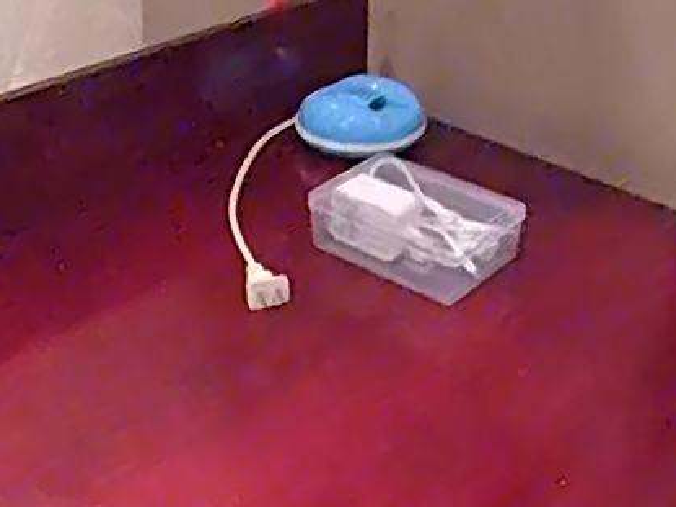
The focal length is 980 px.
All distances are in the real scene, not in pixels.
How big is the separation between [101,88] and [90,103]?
0.014m

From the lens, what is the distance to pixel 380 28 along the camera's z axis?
1.039 m

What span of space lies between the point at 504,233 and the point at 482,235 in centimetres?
1.5

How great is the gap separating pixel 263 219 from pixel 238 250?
5.6cm

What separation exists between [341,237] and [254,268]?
6.7 centimetres

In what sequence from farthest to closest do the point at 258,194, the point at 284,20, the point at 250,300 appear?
the point at 284,20 → the point at 258,194 → the point at 250,300

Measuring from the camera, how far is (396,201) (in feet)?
2.380

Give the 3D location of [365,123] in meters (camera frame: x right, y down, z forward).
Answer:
(0.024, -0.114, 0.864)

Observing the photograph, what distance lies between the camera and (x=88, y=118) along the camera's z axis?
685 millimetres

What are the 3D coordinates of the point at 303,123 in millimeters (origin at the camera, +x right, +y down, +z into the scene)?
(-31, -116, 875)

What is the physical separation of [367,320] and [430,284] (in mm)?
53

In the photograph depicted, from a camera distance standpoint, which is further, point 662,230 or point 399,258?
point 662,230

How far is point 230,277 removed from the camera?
0.694 metres

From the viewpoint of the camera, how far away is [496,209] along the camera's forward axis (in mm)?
719

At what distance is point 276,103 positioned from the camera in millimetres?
969

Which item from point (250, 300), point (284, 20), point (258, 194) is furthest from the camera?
point (284, 20)

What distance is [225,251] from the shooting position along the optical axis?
2.341 feet

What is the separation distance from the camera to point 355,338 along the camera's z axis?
2.325ft

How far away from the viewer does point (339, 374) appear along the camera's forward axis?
713mm

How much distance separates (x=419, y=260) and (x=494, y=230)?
69 millimetres

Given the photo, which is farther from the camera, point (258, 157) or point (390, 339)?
point (258, 157)

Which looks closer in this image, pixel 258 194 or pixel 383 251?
pixel 383 251

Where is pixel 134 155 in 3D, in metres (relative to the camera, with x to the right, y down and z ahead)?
(-0.151, -0.073, 0.717)
